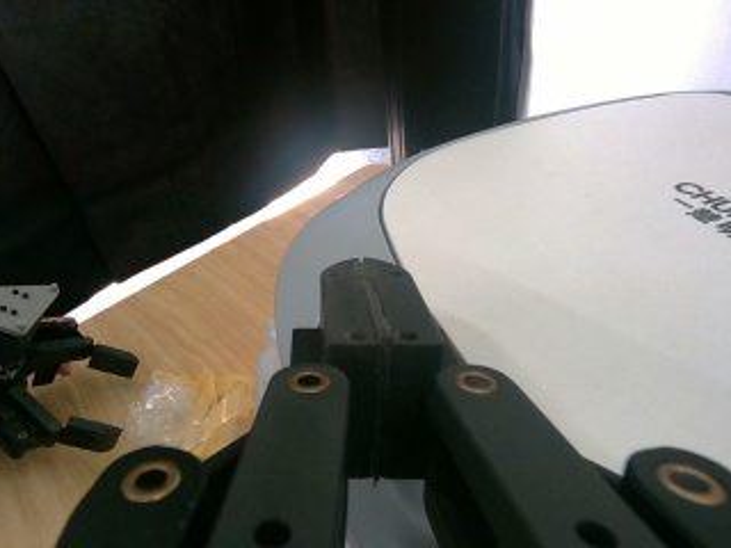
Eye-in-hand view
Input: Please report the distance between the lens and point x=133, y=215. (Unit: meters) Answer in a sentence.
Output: Its depth is about 1.26m.
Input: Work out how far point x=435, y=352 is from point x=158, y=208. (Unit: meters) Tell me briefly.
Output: Best guess: 1.36m.
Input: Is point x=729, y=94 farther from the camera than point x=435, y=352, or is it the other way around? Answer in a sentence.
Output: Point x=729, y=94 is deeper.
